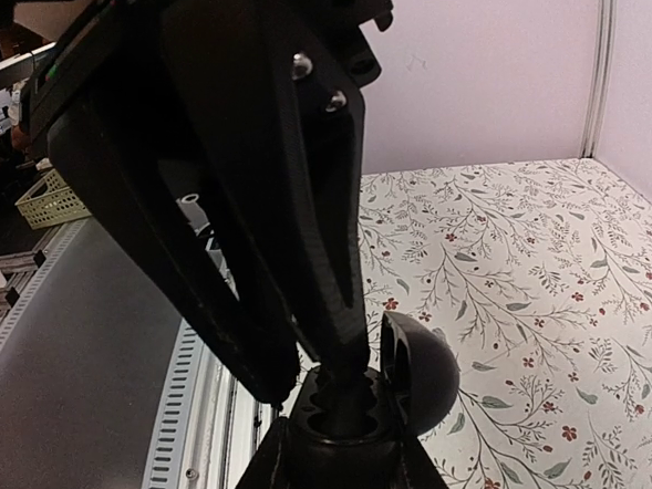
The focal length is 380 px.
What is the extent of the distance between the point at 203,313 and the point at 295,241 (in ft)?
0.076

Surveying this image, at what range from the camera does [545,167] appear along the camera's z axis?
69.5cm

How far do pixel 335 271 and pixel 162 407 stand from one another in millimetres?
372

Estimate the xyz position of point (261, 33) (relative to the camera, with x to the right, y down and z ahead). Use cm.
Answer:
(-1.0, -3.2, 5.1)

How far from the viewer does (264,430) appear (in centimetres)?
33.0

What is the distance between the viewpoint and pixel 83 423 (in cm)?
33.7

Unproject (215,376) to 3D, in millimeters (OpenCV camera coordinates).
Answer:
(-122, 146, 387)

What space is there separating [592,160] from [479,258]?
0.498m

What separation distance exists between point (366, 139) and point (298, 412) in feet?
2.375

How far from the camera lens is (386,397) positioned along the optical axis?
0.239 ft

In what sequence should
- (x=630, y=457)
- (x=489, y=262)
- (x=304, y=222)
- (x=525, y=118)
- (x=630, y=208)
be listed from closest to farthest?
(x=304, y=222) → (x=630, y=457) → (x=489, y=262) → (x=630, y=208) → (x=525, y=118)

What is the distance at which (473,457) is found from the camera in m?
0.282

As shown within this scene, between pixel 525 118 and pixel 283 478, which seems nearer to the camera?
pixel 283 478

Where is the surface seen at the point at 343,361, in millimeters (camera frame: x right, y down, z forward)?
(3, 23, 71)

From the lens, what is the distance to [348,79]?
0.312 ft

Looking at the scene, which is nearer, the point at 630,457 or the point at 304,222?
the point at 304,222

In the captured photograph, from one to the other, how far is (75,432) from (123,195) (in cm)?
42.5

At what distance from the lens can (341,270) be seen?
7.8 centimetres

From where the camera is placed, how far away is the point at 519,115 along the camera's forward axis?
72.1 cm

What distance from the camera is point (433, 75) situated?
26.41 inches

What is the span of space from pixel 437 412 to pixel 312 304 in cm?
3.1

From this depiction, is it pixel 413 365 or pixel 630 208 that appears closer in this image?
pixel 413 365

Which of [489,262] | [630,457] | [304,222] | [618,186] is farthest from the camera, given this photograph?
[618,186]
